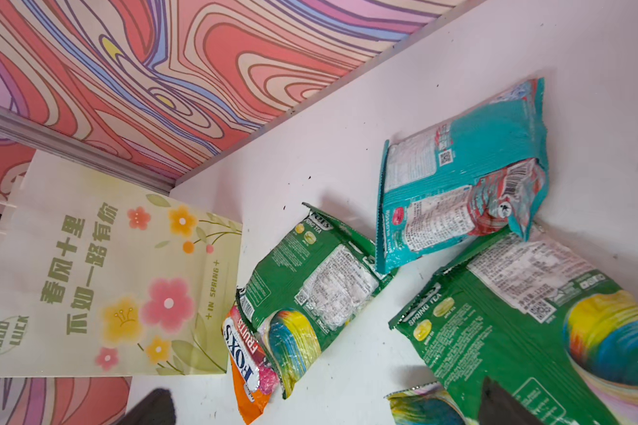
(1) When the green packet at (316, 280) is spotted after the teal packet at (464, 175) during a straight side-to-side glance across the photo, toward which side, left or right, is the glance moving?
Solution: left
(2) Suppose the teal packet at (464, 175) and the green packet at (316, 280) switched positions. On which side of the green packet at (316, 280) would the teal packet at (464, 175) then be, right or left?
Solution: left
